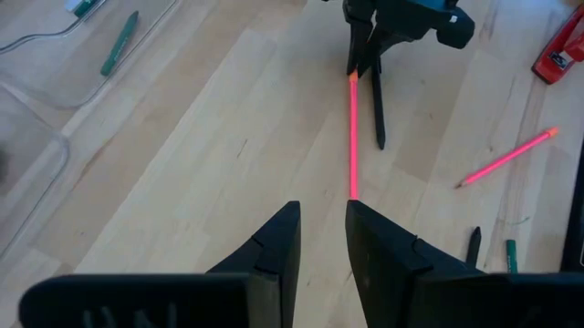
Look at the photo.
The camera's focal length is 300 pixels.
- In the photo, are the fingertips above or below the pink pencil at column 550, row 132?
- below
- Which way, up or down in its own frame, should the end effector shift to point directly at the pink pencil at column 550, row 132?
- down
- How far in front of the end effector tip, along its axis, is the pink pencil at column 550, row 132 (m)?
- ~0.291 meters
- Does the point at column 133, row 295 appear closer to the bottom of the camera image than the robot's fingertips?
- yes
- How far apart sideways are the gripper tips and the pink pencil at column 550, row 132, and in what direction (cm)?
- right: 33.4 centimeters
